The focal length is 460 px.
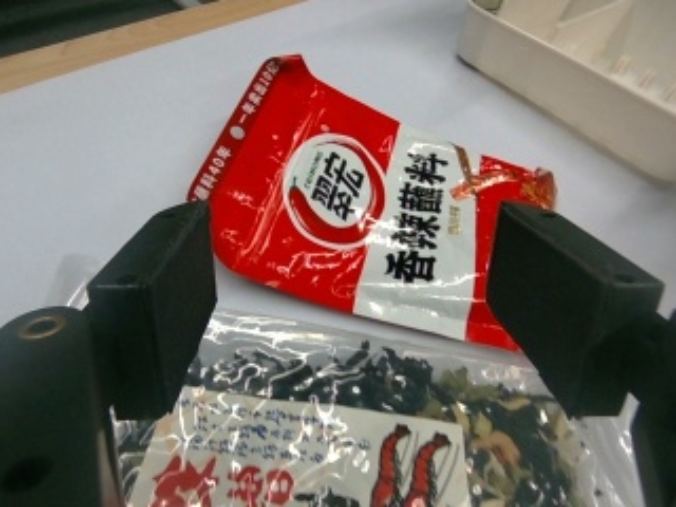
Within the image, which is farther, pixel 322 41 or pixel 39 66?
pixel 322 41

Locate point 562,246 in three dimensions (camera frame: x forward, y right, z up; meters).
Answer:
(0.088, 0.043, 0.001)

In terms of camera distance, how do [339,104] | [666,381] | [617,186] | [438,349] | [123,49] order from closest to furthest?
[666,381], [438,349], [339,104], [617,186], [123,49]

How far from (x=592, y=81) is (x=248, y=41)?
269 mm

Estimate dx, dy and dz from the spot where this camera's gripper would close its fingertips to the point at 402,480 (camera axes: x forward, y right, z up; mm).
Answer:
(61, 22, -88)

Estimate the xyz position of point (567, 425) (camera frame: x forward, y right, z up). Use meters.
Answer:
(0.201, 0.099, -0.075)

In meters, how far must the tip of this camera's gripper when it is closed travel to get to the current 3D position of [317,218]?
0.15

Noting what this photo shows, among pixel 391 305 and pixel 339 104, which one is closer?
pixel 391 305

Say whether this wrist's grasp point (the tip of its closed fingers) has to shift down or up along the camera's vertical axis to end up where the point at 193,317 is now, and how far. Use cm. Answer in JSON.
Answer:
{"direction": "down", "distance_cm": 1.8}

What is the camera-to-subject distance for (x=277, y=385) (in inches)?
7.61

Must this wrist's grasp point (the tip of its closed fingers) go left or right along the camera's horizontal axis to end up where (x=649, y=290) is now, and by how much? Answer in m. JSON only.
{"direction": "right", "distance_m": 0.049}

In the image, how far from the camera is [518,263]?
10.0 cm

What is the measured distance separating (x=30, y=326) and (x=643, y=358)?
100mm

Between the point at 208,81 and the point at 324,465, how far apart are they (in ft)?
0.94

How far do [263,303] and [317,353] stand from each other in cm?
4.1

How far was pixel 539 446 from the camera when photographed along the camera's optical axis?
18.9 cm

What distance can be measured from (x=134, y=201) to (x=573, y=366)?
24.3cm

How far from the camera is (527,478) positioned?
0.585 ft

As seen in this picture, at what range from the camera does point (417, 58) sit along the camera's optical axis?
0.41m

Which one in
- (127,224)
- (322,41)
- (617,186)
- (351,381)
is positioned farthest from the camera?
(322,41)

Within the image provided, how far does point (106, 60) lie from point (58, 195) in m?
0.16

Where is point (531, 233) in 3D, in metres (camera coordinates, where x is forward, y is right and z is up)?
(0.096, 0.040, 0.004)

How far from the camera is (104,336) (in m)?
0.07

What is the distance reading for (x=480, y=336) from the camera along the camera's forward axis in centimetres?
23.3

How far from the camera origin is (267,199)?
25.1cm

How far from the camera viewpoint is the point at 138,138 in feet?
0.96

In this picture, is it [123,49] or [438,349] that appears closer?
[438,349]
